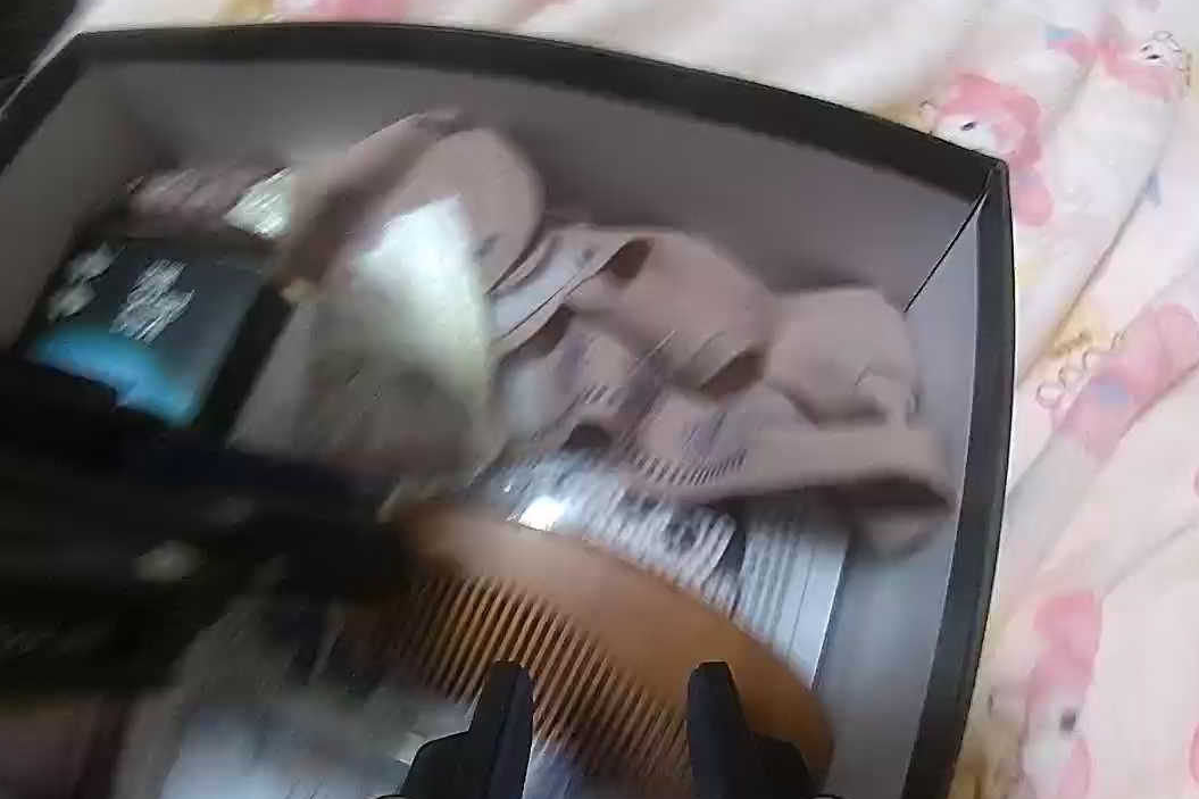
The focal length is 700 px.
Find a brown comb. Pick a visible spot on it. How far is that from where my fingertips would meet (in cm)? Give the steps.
Where the fingertips would meet: at (619, 683), depth ≈ 12.9 cm
Brown comb: at (608, 642), depth ≈ 11.9 cm
Ahead = object depth - fingertip depth = 11.9 - 12.9 = -1.0 cm
Right of the fingertips ≈ -0.2 cm
Down from the fingertips ≈ -1.0 cm
Distance = √(ahead² + right² + down²) = √((-1.0)² + (-0.2)² + (-1.0)²) = 1.4 cm
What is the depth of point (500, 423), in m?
0.132
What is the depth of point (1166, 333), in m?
0.178
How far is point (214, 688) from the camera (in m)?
0.127
